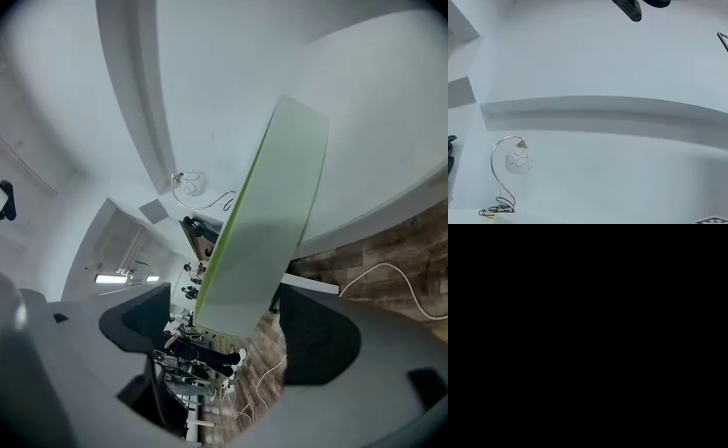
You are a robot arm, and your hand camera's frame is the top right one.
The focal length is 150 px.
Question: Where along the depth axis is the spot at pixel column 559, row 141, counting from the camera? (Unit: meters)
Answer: 0.969 m

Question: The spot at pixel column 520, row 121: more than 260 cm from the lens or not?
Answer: Nope

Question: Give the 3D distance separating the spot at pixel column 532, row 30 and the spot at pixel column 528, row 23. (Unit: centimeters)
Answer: 16.9 cm

